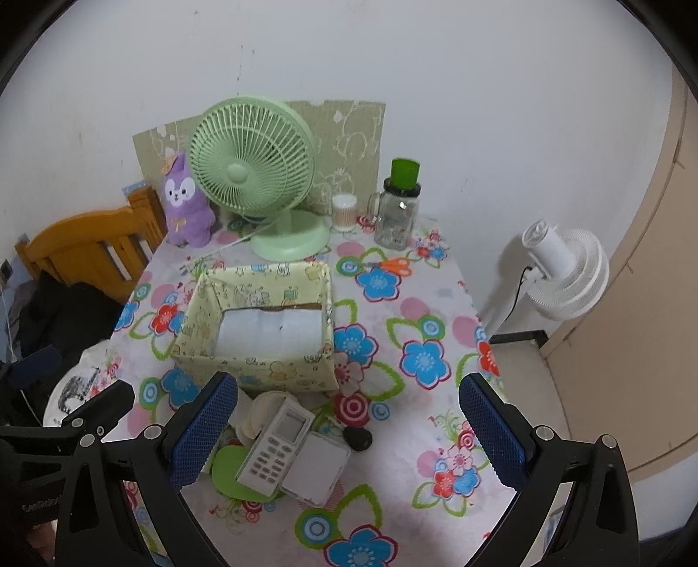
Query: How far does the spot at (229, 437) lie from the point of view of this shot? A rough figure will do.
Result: Approximately 30 cm
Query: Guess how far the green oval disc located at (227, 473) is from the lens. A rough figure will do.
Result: Approximately 26 cm
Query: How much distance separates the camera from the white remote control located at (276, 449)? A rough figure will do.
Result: Approximately 27 cm
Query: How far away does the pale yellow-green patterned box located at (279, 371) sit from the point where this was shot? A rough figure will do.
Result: Approximately 29 cm
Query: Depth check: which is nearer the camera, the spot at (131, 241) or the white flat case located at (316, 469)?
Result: The white flat case located at (316, 469)
